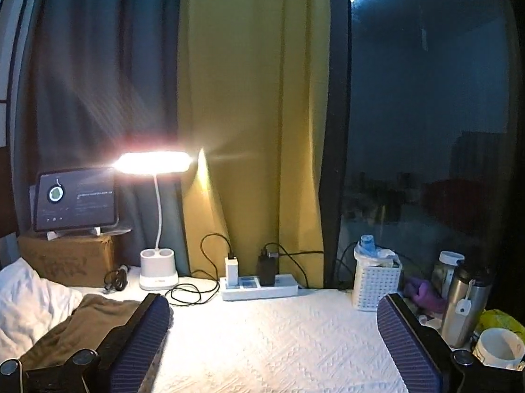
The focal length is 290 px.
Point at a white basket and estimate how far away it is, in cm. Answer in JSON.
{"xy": [374, 282], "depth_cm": 60.0}
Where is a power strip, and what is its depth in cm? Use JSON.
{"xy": [248, 288], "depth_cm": 67.5}
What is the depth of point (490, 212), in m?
0.697
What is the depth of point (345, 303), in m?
0.659
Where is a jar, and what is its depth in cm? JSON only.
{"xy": [442, 275], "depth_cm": 59.1}
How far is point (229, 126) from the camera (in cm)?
58.8
